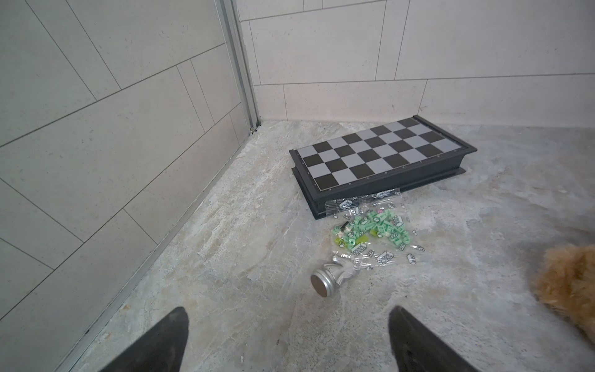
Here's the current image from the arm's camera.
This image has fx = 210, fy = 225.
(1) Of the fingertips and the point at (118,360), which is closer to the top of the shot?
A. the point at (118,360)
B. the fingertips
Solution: B.
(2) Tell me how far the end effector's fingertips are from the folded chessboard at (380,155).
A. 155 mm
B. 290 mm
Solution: B.
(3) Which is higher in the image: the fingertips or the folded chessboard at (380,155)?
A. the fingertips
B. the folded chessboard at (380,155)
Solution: B.
